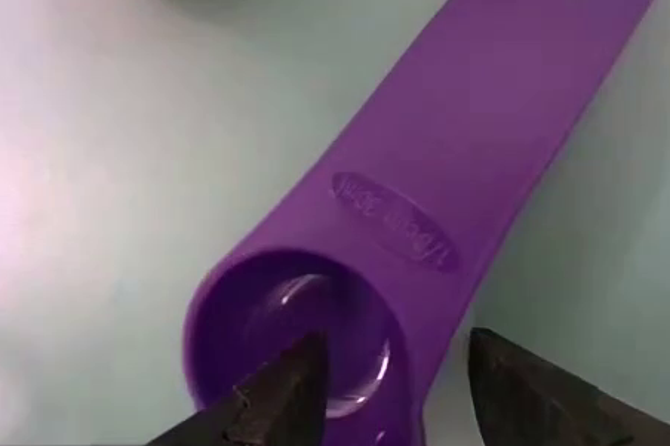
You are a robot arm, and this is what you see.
how much do we translate the arm in the plane perpendicular to the gripper's axis to target the purple measuring cup located at x=366, y=246
Report lengths in mm.
Left 8 mm, then up 25 mm.
